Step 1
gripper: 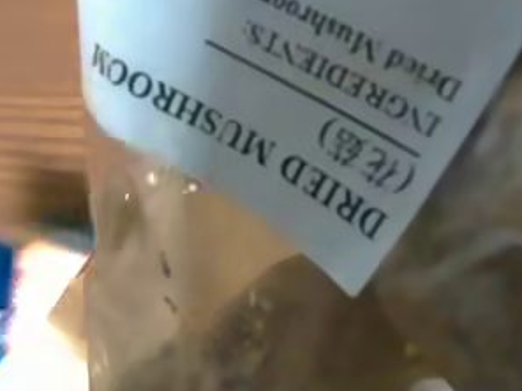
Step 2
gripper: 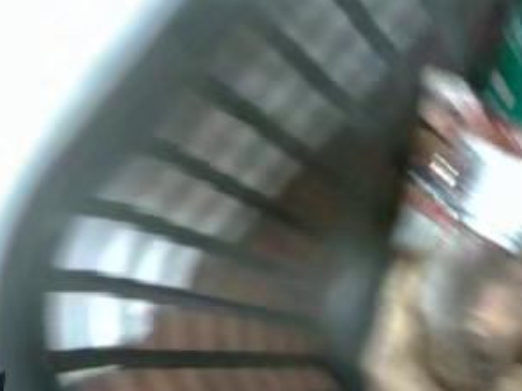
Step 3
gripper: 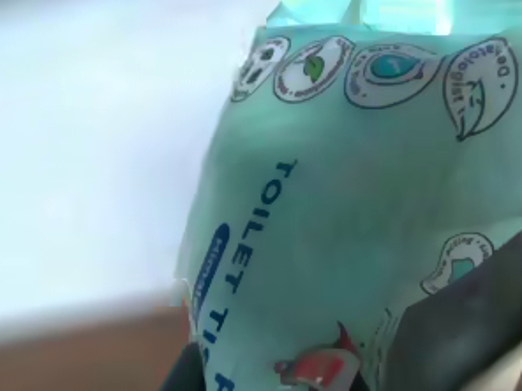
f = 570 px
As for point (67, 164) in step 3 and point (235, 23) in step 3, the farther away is point (67, 164) in step 3.
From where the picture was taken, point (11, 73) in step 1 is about 33.4 centimeters away.
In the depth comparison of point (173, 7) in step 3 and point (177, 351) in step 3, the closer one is point (173, 7) in step 3.
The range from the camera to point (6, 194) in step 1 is 34.2 centimeters.
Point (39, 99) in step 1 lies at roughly 33.3 centimeters from the camera.
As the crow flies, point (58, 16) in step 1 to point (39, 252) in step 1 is 13.8 centimeters.
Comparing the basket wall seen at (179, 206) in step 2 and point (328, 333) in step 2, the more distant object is point (328, 333) in step 2.
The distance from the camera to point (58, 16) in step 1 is 32.6 centimeters.
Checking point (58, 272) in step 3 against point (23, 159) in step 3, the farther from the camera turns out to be point (58, 272) in step 3.
